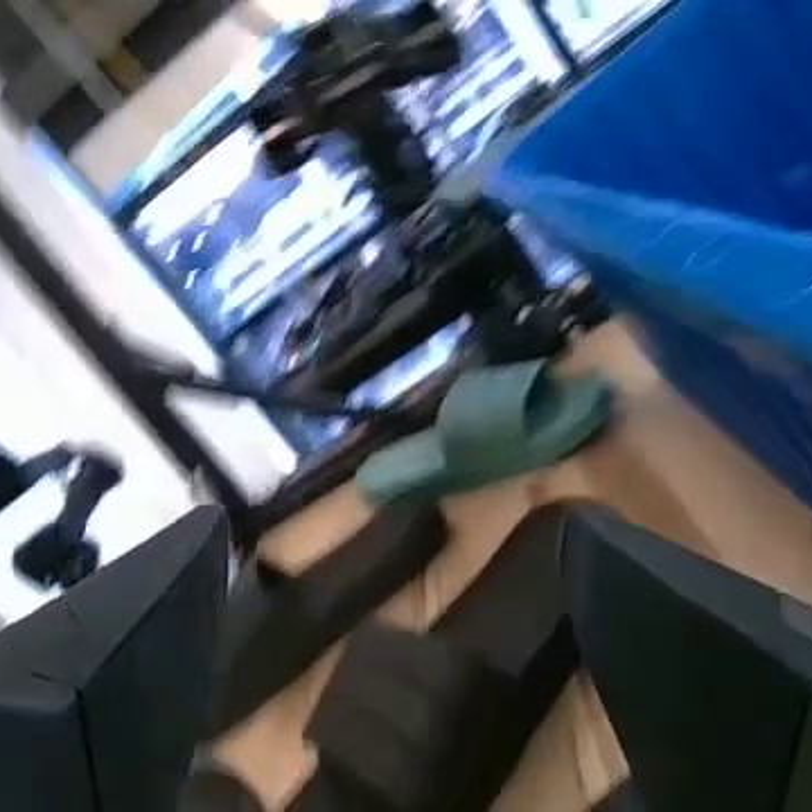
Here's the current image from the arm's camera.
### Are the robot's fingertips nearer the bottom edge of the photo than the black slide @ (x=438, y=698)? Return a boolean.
False.

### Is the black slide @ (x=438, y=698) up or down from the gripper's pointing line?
Down.

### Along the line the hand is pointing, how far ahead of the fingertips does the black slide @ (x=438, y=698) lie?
About 18.5 cm.

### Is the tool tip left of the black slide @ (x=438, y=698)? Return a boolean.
True

